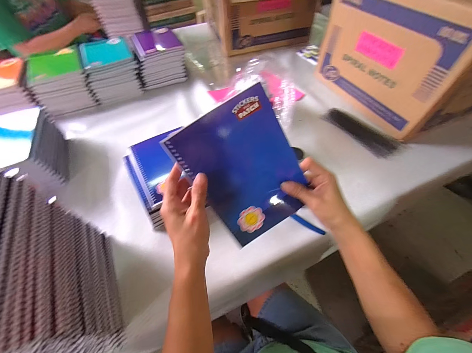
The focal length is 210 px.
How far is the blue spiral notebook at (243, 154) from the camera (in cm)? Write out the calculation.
Endpoints: (209, 111), (279, 223)
Actual size ≈ 19.1 cm
Apparent size = √((279 - 209)² + (223 - 111)²) = 132 px
Distance = focal length × actual size / apparent size = 210 × 19.1 / 132 = 30.4 cm
